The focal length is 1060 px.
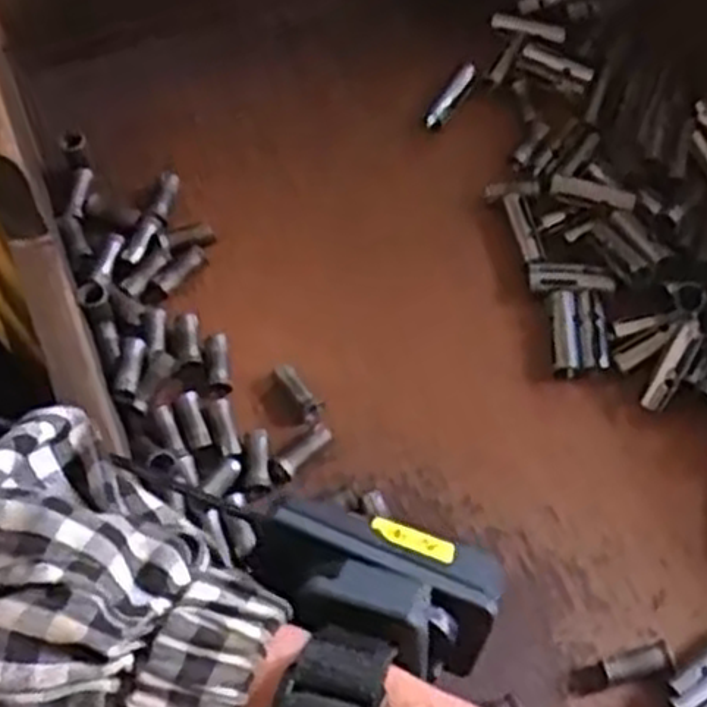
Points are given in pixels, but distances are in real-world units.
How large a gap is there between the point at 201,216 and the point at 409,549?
22.7 cm

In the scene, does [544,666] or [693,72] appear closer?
[544,666]

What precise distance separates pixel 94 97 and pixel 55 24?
0.173ft

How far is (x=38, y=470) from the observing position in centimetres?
31.5

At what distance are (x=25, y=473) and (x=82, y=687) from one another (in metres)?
0.08

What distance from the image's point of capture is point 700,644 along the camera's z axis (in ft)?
1.23

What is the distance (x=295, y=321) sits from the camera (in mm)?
452

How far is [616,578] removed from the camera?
392 mm

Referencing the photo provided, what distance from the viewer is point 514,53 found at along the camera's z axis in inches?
20.18

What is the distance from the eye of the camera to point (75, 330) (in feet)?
1.29

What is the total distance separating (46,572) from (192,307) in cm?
20.9

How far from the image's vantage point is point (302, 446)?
16.40 inches

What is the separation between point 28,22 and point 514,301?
0.26m

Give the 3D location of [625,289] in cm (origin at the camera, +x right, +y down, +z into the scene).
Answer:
(11.4, -2.7, 43.9)

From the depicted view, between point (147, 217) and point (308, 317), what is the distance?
8.4cm

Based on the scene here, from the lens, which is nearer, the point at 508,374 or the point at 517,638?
the point at 517,638

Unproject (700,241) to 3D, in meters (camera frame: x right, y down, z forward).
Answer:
(0.143, -0.046, 0.434)

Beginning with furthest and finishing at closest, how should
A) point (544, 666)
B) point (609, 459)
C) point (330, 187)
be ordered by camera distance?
point (330, 187) → point (609, 459) → point (544, 666)

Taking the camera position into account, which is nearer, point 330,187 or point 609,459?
point 609,459

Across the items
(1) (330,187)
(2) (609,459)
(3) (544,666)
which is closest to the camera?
(3) (544,666)

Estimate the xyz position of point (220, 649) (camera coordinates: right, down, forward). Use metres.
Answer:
(-0.032, 0.072, 0.259)

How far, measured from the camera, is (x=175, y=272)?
1.504 feet

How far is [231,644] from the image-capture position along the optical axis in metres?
0.26
